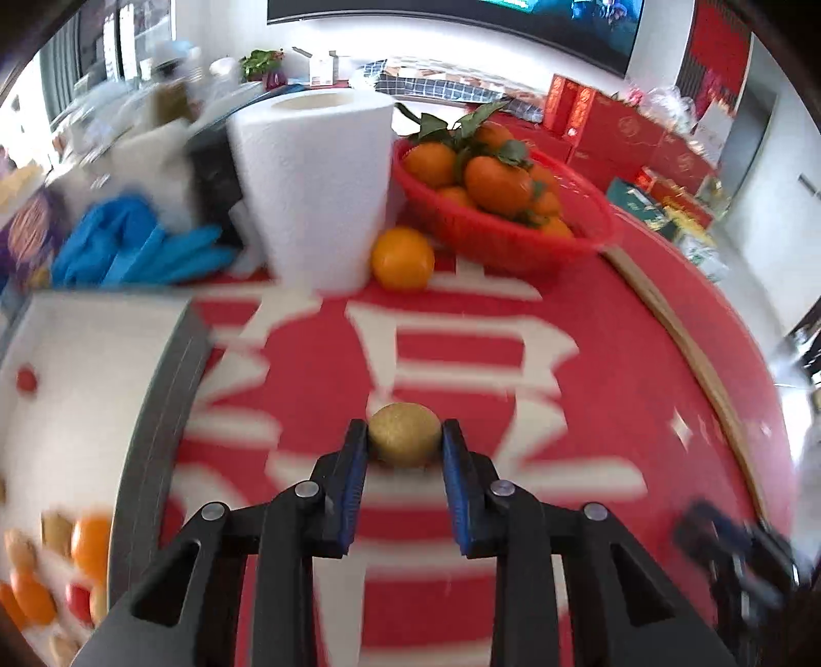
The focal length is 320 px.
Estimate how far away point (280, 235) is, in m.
0.14
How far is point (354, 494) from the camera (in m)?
0.08
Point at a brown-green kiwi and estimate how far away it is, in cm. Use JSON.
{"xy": [406, 435], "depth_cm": 10.5}
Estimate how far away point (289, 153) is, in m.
0.11
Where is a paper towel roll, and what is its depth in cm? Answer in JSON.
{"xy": [311, 185], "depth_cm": 12.1}
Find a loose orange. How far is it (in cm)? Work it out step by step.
Location: (403, 258)
Edges: (398, 291), (407, 227)
Span in pixels = √((407 − 398)² + (291 − 227)²) = 65 px
Actual span ≈ 3.5 cm
Distance from the camera = focal length × actual span ÷ span in pixels = 320 × 3.5 ÷ 65 = 17.2 cm
